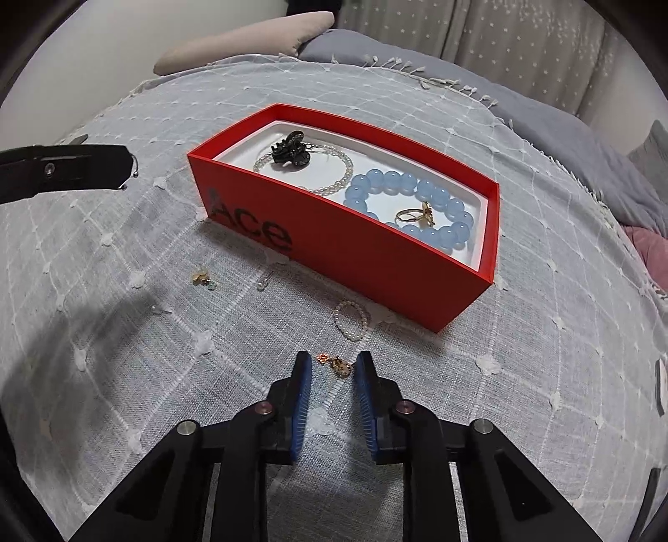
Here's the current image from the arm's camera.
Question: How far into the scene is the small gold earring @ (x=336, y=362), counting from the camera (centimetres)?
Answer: Its depth is about 12.5 cm.

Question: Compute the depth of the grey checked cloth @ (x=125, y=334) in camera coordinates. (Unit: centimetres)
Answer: Close to 11.4 cm.

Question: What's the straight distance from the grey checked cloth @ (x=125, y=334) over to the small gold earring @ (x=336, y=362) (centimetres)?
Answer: Approximately 12.6 cm.

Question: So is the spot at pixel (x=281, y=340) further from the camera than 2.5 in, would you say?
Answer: Yes

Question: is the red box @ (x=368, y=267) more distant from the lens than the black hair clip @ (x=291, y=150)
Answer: No

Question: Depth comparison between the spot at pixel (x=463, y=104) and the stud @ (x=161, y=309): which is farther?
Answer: The farther one is the spot at pixel (x=463, y=104).

